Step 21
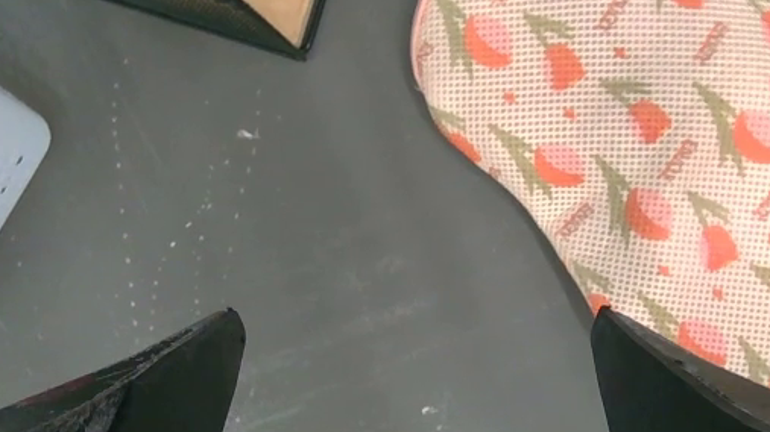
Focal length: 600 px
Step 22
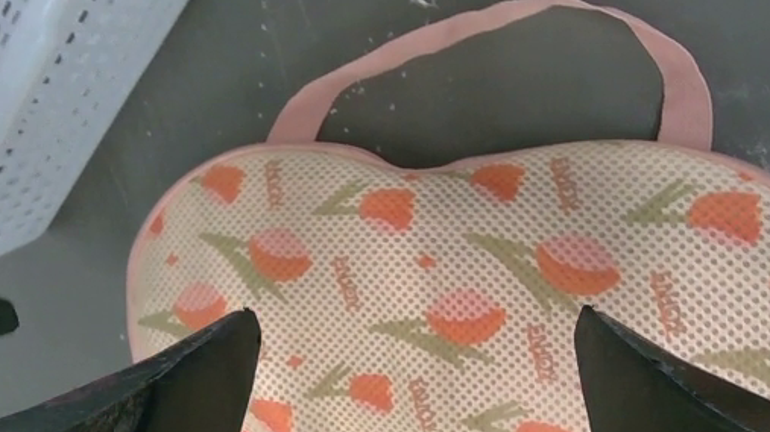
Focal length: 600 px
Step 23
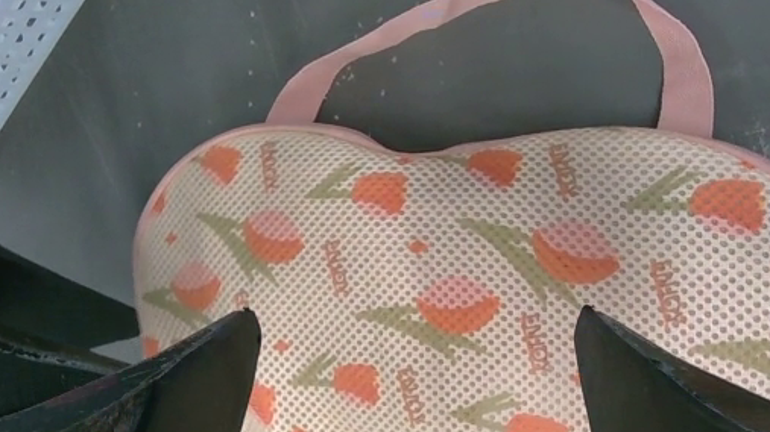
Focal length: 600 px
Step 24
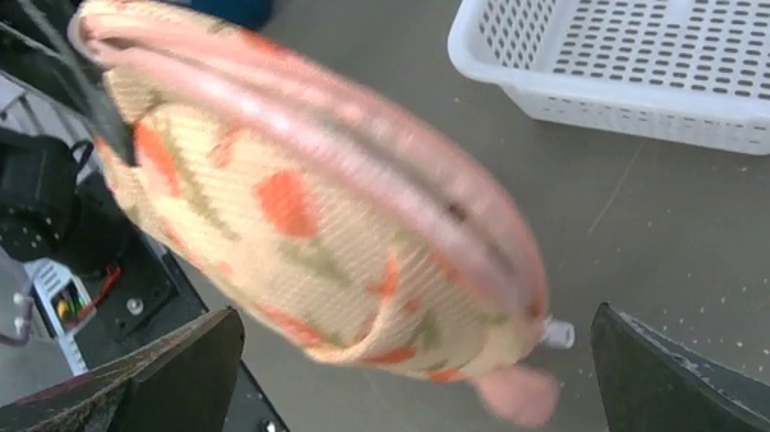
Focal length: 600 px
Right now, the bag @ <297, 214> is 4.5 cm from the gripper tips.
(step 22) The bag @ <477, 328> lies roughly 8.1 cm from the fingertips.
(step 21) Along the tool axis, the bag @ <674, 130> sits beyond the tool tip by 14.4 cm.
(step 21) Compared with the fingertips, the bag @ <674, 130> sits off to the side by 12.2 cm to the right.
